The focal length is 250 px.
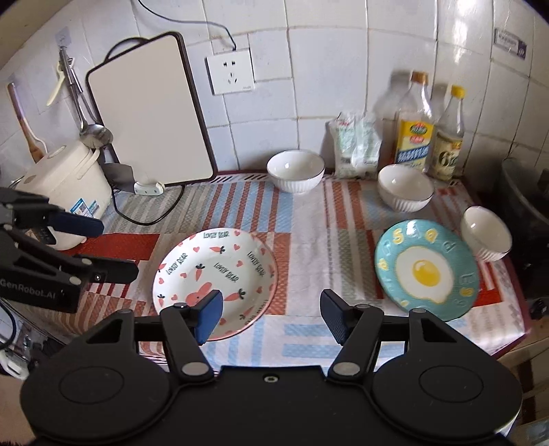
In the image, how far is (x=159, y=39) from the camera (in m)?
0.356

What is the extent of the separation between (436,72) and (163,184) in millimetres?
670

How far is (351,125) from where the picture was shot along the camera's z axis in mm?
489

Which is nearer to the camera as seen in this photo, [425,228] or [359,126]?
[425,228]

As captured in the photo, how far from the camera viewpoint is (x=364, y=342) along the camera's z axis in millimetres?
69

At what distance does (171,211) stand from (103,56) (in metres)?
0.424

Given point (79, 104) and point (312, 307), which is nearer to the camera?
point (312, 307)

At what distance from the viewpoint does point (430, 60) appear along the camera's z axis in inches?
13.52

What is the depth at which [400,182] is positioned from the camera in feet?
1.560

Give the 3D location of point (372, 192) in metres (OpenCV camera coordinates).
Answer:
(0.218, -0.097, 0.511)

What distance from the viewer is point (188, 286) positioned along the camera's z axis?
0.397 m

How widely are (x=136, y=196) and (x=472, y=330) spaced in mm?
792

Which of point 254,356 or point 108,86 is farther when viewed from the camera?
point 108,86

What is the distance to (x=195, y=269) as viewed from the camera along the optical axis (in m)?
0.418

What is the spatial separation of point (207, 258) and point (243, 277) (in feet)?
0.261

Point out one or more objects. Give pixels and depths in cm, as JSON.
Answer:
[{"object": "egg plate", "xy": [425, 271], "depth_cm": 36.7}, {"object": "striped cloth", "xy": [309, 213], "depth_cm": 49.2}, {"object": "bunny plate", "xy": [220, 261], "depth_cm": 42.4}]

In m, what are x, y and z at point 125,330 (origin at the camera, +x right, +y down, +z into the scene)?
(-0.047, 0.030, 0.070)

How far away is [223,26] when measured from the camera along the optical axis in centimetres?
35.5
